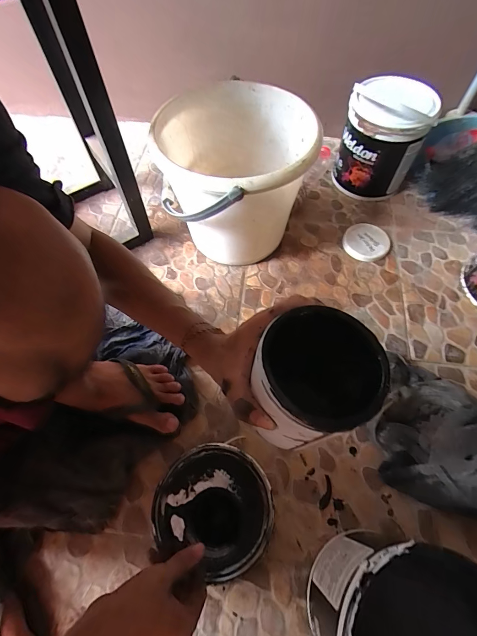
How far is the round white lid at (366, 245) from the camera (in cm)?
72.1
